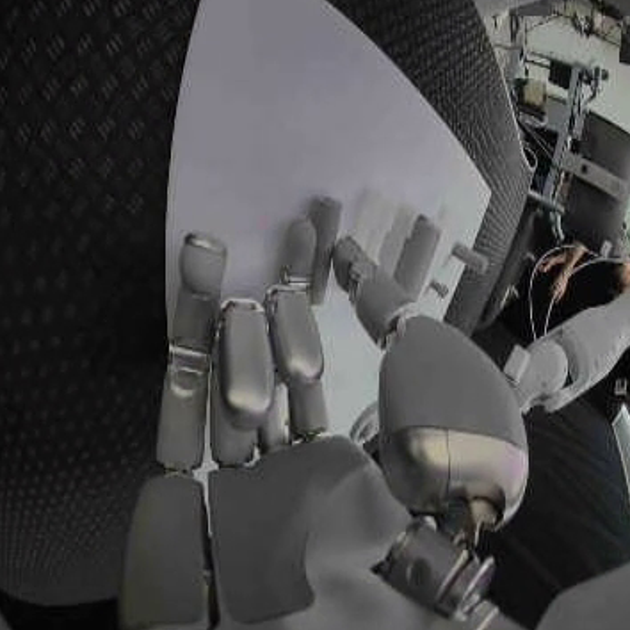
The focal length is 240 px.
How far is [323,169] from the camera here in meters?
0.118

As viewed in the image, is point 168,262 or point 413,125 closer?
point 168,262

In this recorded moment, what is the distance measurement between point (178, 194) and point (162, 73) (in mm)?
41

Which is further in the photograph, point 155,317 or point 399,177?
point 399,177

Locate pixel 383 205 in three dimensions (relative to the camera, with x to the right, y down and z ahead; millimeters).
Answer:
(44, -56, 141)

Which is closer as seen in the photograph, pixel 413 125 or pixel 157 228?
pixel 157 228

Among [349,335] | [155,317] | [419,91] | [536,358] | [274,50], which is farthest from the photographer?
[536,358]

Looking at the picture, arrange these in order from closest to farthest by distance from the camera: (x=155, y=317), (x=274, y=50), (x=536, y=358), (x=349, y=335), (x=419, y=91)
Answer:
(x=274, y=50)
(x=155, y=317)
(x=419, y=91)
(x=349, y=335)
(x=536, y=358)

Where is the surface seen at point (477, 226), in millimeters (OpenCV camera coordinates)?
(244, -104, 295)

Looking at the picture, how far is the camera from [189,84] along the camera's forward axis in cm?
6.8

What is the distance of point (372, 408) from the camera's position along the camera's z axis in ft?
1.042

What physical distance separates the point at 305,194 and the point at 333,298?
0.067m

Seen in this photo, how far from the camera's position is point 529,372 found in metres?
0.326

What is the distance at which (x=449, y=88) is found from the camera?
0.140m

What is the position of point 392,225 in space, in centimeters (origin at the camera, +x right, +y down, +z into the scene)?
(5.6, -5.1, 16.0)

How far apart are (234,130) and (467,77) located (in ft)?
0.701

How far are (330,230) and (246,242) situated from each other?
0.147 ft

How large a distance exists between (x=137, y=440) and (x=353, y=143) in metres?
0.202

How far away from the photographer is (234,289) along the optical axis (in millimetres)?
120

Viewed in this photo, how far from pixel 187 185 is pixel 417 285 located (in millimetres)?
164

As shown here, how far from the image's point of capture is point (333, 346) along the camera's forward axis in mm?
193

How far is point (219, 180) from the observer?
0.093 metres

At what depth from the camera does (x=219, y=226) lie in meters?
0.102
